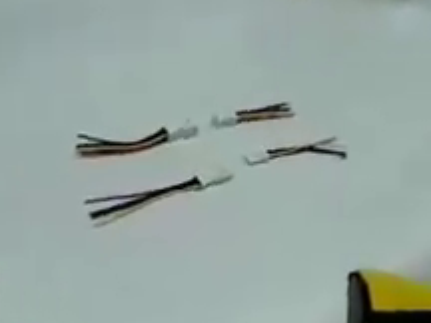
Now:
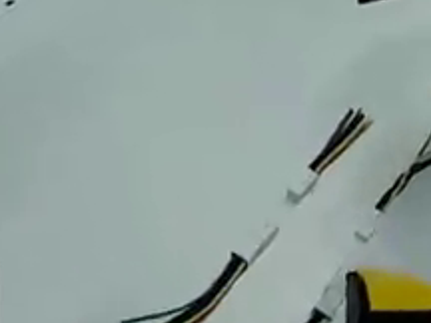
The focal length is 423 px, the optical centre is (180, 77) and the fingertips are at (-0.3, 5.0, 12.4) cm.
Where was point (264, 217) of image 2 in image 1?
[193, 124]
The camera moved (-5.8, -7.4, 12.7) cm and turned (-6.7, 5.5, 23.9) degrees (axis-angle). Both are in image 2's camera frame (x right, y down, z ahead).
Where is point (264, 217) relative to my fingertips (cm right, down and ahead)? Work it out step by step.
Same point in image 1: (193, 124)
Lens distortion: large, but it has little effect on this depth
Without the rotation = (193, 124) rotated by (6.7, -5.5, -23.9) degrees = (161, 75)
Shift in y = 75 - 217 = -142 px
Pixels from centre = 75 - 77 = -2 px
Depth = (focal length · move down - pixels from centre · move ahead) / shift = (423 · (-7.4) - (-2) · 12.7) / (-142) = (-3130.2 - (-25.4)) / (-142) = -3104.8 / (-142) = 21.9 cm
Right of the camera ≈ 4.5 cm
Down from the camera ≈ 7.7 cm
From the fingertips = (right, down, depth) - fingertips = (4.5, 7.7, 21.9) - (-0.3, 5.0, 12.4) = (4.8, 2.7, 9.5) cm
Is that point where the fingertips would close? no
